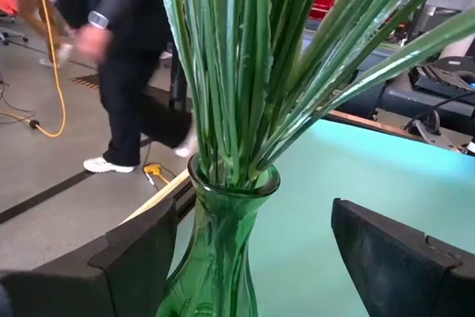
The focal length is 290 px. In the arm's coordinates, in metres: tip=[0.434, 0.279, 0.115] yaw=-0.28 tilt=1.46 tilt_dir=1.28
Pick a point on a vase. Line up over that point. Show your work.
Vase: pixel (209, 289)
Spot straight below the gripper: (257, 210)
Error right in the picture ~ -0.013 m
Error up in the picture ~ 0.001 m
Picture right, in the arm's axes = (cos(yaw), sin(yaw)) = (cos(-0.28), sin(-0.28)) = (0.961, -0.276)
Picture up, in the arm's axes = (-sin(yaw), cos(yaw)) = (0.276, 0.961)
Move = error right * picture right + error up * picture up = -0.013 * (0.961, -0.276) + 0.001 * (0.276, 0.961) = (-0.012, 0.005) m
Target = tip + move = (0.434, 0.279) + (-0.012, 0.005) = (0.422, 0.284) m
Length of the move = sqrt((-0.012)**2 + 0.005**2) = 0.013 m
Lined up to begin with (within 0.02 m)? 0.013 < 0.02, so yes
